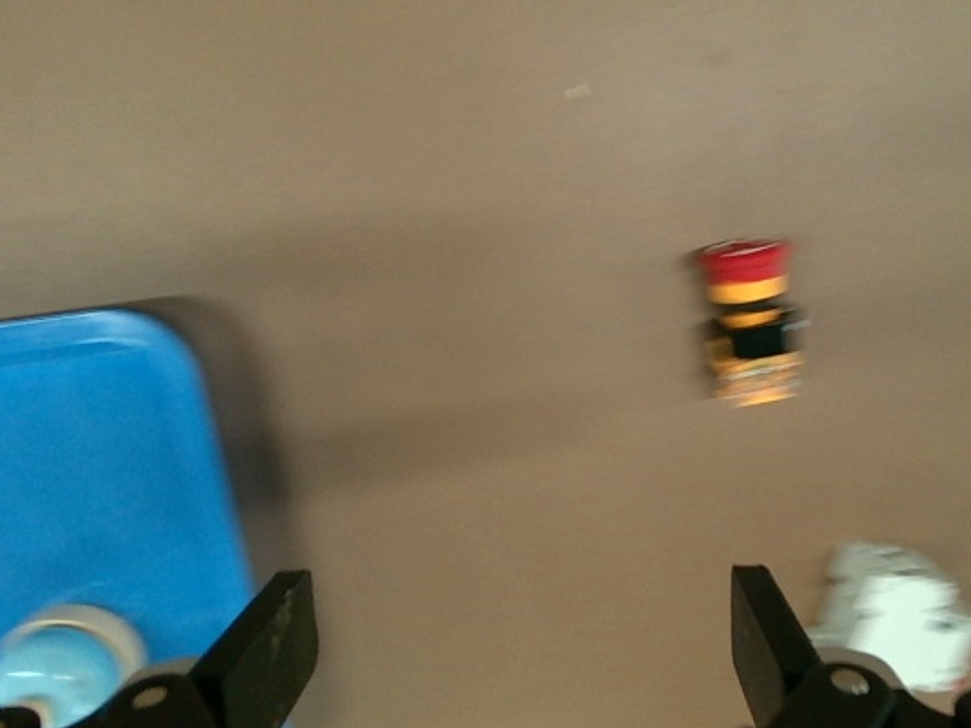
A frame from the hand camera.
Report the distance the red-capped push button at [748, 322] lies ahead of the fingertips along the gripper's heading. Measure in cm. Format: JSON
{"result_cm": 17.9}
